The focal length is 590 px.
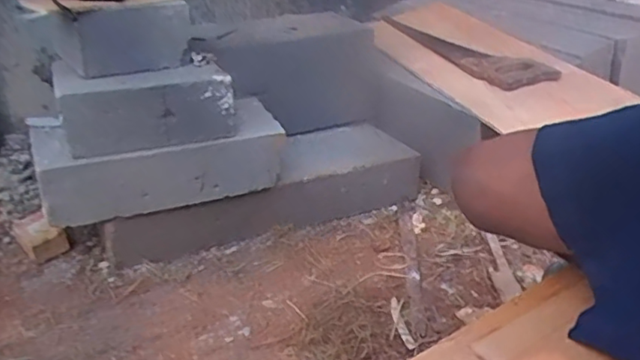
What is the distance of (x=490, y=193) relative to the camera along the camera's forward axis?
558 mm

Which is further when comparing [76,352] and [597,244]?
[76,352]

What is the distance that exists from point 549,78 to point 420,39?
11.47 inches

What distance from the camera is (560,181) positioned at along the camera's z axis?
0.521 meters

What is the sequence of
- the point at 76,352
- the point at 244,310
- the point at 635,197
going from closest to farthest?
the point at 635,197 → the point at 76,352 → the point at 244,310

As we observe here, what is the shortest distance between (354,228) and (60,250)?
49.3 centimetres

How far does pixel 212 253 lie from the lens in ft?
3.124

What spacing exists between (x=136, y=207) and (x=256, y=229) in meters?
0.211

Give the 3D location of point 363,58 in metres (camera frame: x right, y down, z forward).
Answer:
(0.089, -0.246, 1.190)

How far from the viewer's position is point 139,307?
84.6cm

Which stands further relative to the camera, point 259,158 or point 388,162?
point 388,162

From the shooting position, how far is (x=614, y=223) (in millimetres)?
493

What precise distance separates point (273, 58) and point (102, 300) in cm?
49.9

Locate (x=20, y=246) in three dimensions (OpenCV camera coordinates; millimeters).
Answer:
(-495, 110, 967)

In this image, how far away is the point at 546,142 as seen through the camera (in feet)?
1.763

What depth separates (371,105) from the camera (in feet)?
3.941

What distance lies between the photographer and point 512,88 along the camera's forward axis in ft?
3.491

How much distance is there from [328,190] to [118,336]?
1.386ft

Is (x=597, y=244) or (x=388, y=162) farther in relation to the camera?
(x=388, y=162)

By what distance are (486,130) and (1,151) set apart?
0.963 metres

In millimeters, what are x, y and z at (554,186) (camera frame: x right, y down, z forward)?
(209, 6, 523)

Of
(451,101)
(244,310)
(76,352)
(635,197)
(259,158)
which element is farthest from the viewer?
(451,101)

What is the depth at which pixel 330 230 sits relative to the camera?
1044mm
